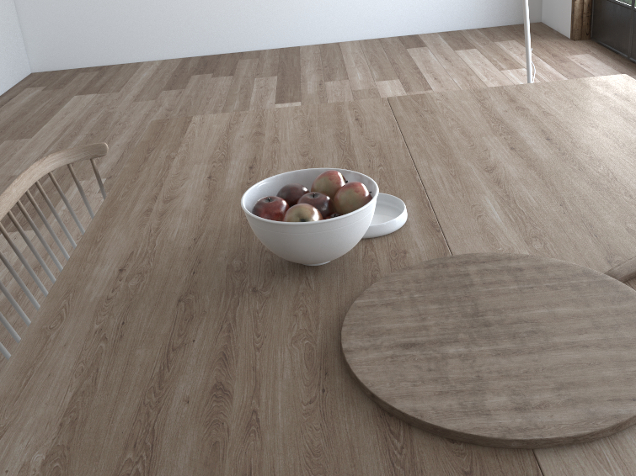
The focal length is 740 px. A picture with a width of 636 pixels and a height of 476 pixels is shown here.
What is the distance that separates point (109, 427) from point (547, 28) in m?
6.86

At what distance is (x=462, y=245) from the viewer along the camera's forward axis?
1753mm

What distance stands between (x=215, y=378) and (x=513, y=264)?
0.68 metres

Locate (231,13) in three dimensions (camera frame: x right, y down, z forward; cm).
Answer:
(-88, -225, 734)

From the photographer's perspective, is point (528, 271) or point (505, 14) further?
point (505, 14)

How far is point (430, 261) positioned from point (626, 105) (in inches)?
51.4

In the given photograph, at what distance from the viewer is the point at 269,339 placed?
147 centimetres

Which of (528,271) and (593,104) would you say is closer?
(528,271)

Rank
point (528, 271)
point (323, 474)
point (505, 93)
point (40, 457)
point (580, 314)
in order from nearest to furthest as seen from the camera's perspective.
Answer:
1. point (323, 474)
2. point (40, 457)
3. point (580, 314)
4. point (528, 271)
5. point (505, 93)

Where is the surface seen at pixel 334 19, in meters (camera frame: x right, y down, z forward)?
(0.16, -2.21, 7.40)

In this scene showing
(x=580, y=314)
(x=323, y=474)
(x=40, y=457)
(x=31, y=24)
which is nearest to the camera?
(x=323, y=474)

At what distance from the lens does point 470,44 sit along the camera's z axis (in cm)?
687

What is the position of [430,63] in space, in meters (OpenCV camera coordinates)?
(0.96, -1.51, 6.36)

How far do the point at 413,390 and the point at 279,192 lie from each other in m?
0.65

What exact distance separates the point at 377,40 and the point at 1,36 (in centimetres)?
363

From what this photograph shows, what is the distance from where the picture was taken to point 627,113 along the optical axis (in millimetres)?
2481

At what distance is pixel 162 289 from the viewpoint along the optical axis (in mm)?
1689

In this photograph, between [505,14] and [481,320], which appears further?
[505,14]

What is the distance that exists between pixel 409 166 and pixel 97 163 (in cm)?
310

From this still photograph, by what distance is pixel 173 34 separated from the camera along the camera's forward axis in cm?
741

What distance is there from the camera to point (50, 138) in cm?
540

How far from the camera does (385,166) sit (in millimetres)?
2248

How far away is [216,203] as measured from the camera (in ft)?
6.90
